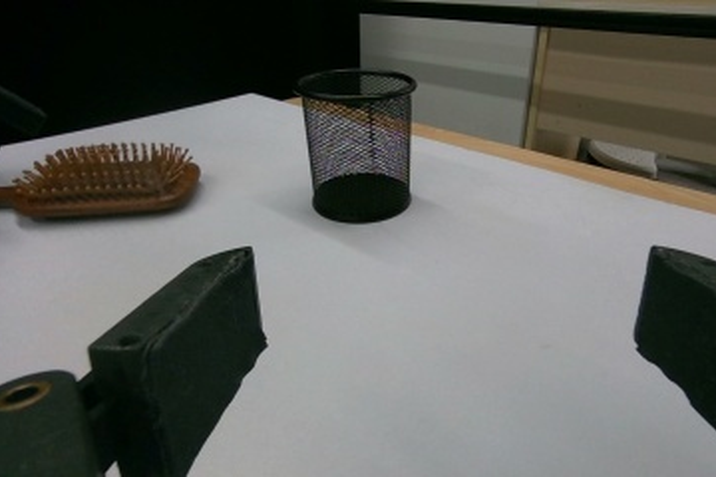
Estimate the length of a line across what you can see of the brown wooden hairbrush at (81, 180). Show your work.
Physical span ≈ 14.3 cm
Opposite edges: (15, 184), (200, 174)
Apparent span = √((200 - 15)² + (184 - 174)²) = 185 px
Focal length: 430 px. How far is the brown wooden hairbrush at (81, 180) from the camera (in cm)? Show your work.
Depth = focal length · physical span / apparent span = 430 · 14.3 / 185 = 33.2 cm
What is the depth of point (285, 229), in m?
0.326
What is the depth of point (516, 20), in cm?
108.1
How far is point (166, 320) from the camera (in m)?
0.062
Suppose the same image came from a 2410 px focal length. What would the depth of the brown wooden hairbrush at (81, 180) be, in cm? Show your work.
Depth = focal length · physical span / apparent span = 2410 · 14.3 / 185 = 186.3 cm
